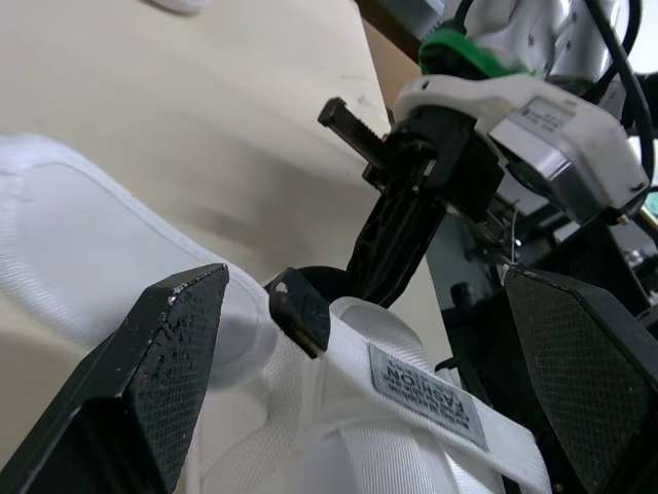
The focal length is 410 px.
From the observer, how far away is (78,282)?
8.3cm

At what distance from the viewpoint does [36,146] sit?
0.092 meters

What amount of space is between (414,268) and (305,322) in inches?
4.56

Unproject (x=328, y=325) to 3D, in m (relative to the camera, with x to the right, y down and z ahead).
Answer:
(0.000, 0.019, 0.095)

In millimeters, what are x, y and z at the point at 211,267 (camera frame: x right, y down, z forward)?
(-29, 5, 99)

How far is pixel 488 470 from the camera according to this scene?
110 millimetres

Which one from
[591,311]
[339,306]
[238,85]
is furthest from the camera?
[238,85]

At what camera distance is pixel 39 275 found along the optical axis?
3.07 inches

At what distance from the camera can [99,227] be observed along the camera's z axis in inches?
3.64

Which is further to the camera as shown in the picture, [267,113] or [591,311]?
[267,113]

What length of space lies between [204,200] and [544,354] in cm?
16.5

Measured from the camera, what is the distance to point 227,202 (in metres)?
0.210

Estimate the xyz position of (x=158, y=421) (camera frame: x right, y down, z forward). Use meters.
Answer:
(-0.028, 0.028, 0.065)

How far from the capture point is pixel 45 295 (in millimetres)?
77

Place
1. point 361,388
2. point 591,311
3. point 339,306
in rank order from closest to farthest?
1. point 591,311
2. point 361,388
3. point 339,306

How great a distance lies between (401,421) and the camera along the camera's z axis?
105 millimetres

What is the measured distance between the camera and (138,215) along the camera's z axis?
4.18 inches

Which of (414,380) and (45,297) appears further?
(414,380)

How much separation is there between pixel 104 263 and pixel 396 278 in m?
0.129

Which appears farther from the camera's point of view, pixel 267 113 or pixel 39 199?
pixel 267 113

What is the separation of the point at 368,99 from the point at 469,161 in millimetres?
265

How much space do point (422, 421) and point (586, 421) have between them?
4.2 cm
